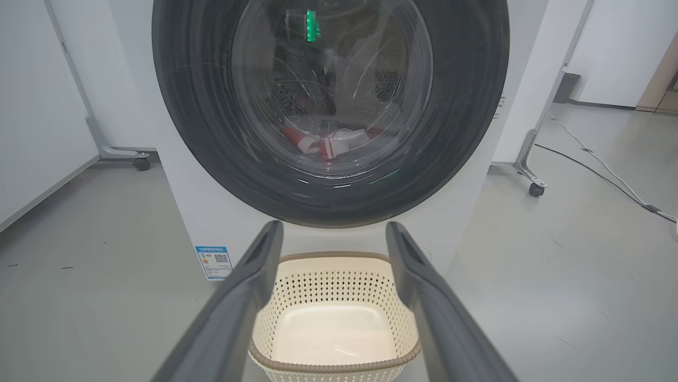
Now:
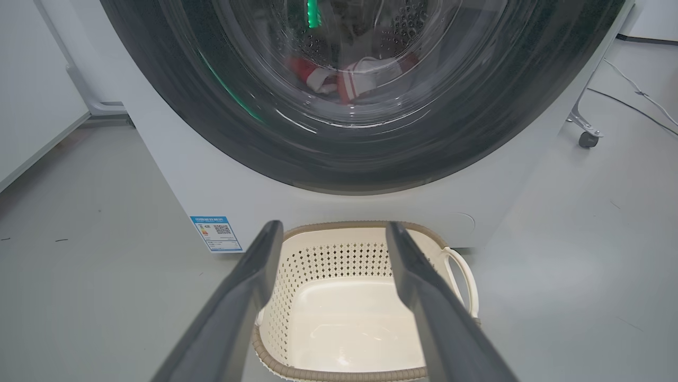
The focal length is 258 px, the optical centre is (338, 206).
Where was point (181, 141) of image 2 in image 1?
[199, 184]
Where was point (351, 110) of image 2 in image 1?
[330, 166]
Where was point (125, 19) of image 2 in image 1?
[178, 104]
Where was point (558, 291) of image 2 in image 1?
[507, 315]
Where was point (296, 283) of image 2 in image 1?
[282, 306]
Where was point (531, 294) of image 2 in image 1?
[483, 317]
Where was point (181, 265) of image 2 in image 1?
[179, 292]
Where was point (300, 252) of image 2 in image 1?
[286, 278]
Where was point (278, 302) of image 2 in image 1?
[266, 320]
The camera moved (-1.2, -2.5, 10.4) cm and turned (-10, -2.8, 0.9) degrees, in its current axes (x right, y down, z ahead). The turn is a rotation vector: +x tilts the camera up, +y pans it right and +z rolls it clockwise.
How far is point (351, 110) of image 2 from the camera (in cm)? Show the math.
In image 1: (330, 166)
Lens distortion: small
With the camera's turn undone = (330, 166) rotated by (10, 2.8, -0.9) degrees = (342, 118)
Shift in x = 342 - 351 = -9 px, too small to triangulate
Depth by eye ≈ 33.2 cm
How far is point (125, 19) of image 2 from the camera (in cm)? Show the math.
In image 1: (178, 104)
Lens distortion: too large to triangulate
Depth by eye ≈ 21.0 cm
